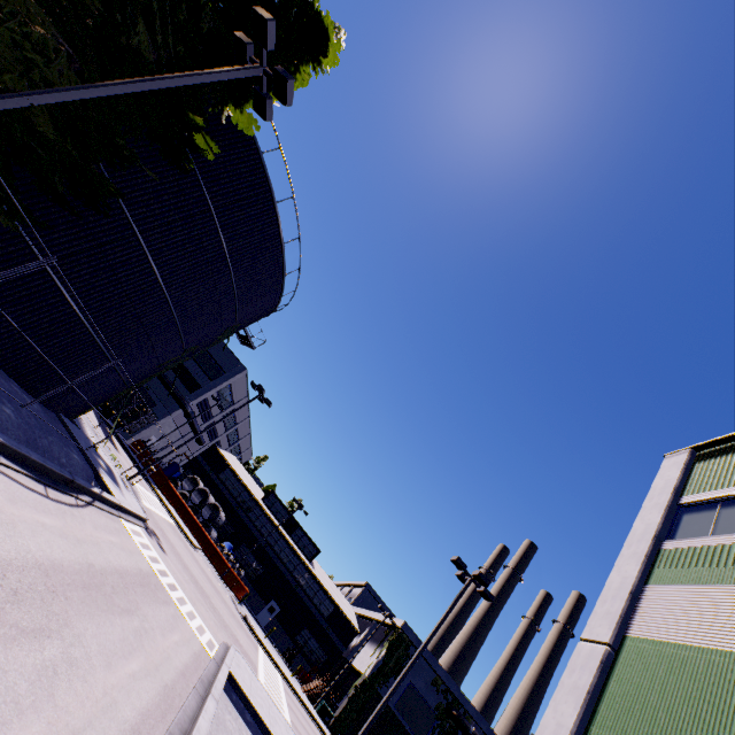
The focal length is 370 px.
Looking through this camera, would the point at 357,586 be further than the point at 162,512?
Yes

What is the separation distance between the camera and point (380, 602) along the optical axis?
6356 centimetres

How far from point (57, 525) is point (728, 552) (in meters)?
15.8

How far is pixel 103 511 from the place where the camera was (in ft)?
44.3

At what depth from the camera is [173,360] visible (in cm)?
2000

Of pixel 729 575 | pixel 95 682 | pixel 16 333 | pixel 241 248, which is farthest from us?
pixel 241 248

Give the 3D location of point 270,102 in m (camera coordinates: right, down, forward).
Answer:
(-2.84, -7.74, 10.75)

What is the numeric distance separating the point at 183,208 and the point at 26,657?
14493 millimetres

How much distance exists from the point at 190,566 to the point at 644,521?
2509 cm

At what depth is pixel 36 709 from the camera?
451 cm

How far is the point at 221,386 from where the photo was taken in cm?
4516

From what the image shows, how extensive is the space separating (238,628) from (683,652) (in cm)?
2643

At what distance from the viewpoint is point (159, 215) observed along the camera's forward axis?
14.3 metres

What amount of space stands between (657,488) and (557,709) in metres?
7.38

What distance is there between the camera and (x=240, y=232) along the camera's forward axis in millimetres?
16812

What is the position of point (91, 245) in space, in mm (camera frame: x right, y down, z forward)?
(-9853, -4363, 13109)

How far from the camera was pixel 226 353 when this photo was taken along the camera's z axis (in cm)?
4731

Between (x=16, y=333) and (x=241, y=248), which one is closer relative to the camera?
(x=16, y=333)

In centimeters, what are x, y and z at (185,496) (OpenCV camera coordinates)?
(-2124, 1507, 4288)

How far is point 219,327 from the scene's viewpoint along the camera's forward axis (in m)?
20.2

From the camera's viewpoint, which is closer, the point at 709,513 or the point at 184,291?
the point at 709,513

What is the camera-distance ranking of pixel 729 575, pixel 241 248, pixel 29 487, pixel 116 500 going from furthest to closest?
pixel 241 248 → pixel 116 500 → pixel 29 487 → pixel 729 575

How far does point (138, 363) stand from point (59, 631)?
13648 mm
